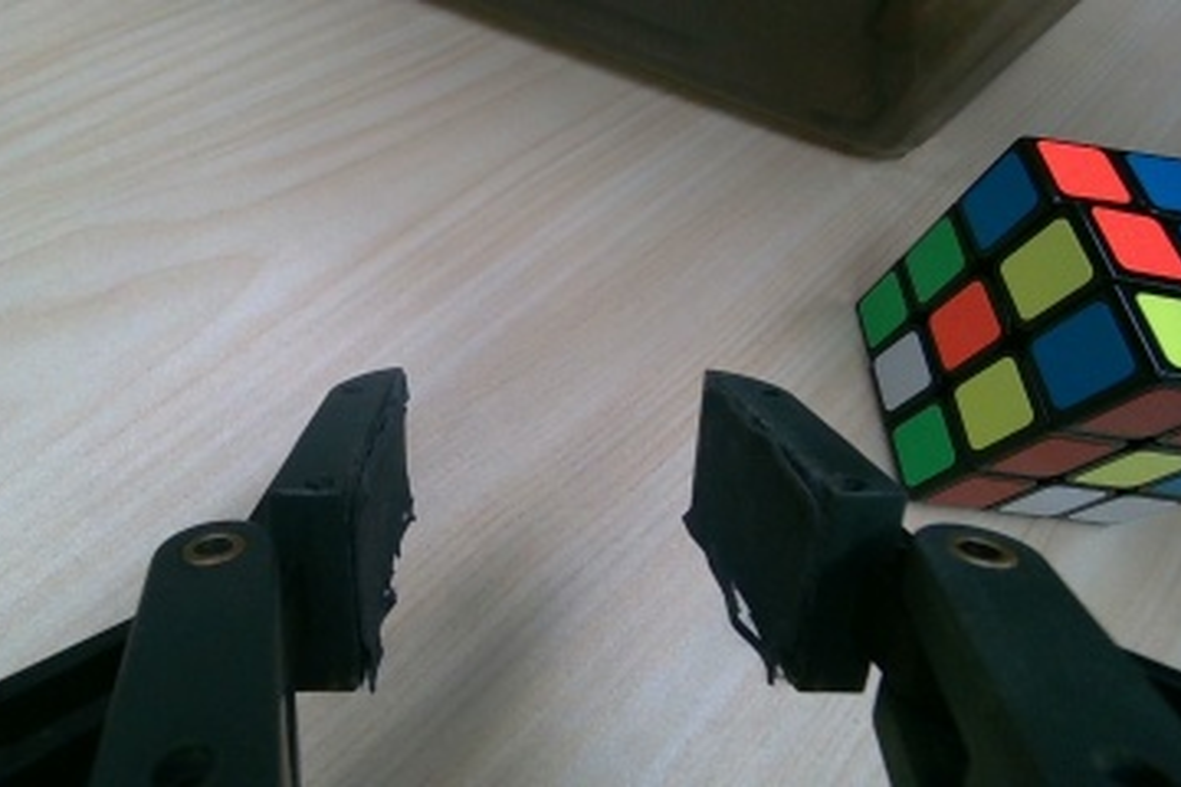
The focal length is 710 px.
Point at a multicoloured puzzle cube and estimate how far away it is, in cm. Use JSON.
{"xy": [1048, 309], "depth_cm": 13.1}
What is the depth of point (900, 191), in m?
0.214
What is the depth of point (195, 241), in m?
0.161
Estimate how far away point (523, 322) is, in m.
0.167
